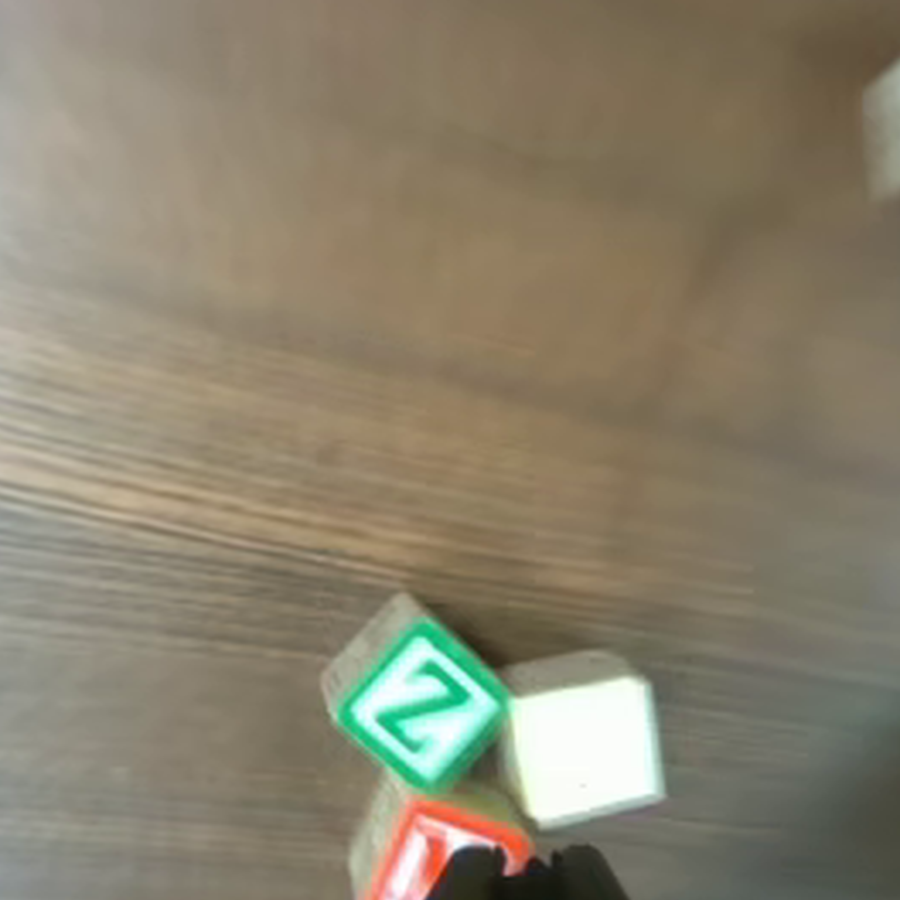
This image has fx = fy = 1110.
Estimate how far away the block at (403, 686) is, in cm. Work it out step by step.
Physical size ~ 3.6 cm
Endpoints: (355, 642), (477, 755)
Size in the image = sqrt((477 - 355)**2 + (755 - 642)**2) = 166 px
Distance = focal length * physical size / size in the image = 1110 * 3.6 / 166 = 24.1 cm
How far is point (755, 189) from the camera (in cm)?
27.7
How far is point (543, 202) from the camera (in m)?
0.265
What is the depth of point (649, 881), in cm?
29.0
